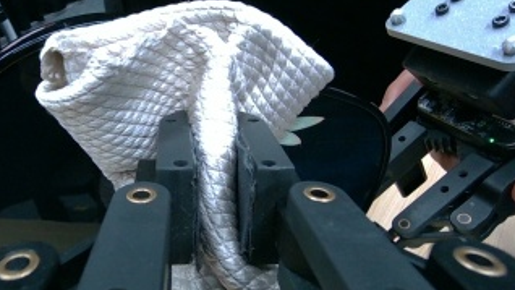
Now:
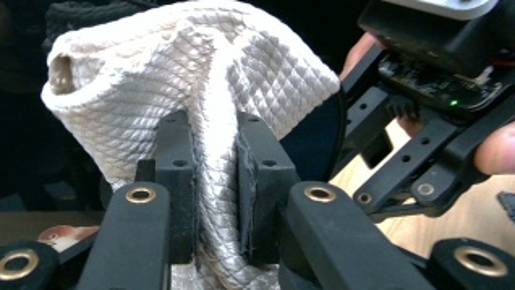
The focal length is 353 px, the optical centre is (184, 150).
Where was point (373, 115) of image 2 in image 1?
[411, 147]
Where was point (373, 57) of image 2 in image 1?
[412, 93]
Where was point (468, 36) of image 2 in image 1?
[509, 84]
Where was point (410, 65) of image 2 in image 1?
[448, 104]
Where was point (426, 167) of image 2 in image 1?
[464, 198]
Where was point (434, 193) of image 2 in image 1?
[472, 222]
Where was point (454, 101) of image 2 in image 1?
[491, 139]
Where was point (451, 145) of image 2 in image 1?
[488, 178]
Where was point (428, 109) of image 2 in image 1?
[465, 144]
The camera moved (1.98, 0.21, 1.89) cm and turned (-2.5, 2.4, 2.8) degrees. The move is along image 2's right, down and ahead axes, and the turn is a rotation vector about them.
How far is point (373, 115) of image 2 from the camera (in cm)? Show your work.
In image 1: (411, 147)
Lens distortion: small
Without the rotation = (411, 147) rotated by (2.5, -2.4, -2.8) degrees = (390, 121)
Shift in x = 390 - 373 = 17 px
Pixels from centre = 390 - 184 = 206 px
Depth = (focal length * move right - pixels from centre * move ahead) / shift = (353 * 1.98 - 206 * 1.89) / 17 = (698.94 - 389.34) / 17 = 309.6 / 17 = 18.2 cm
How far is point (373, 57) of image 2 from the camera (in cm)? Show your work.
In image 1: (412, 93)
Lens distortion: small
Without the rotation = (412, 93) rotated by (2.5, -2.4, -2.8) degrees = (390, 68)
Shift in x = 390 - 373 = 17 px
Pixels from centre = 390 - 184 = 206 px
Depth = (focal length * move right - pixels from centre * move ahead) / shift = (353 * 1.98 - 206 * 1.89) / 17 = (698.94 - 389.34) / 17 = 309.6 / 17 = 18.2 cm
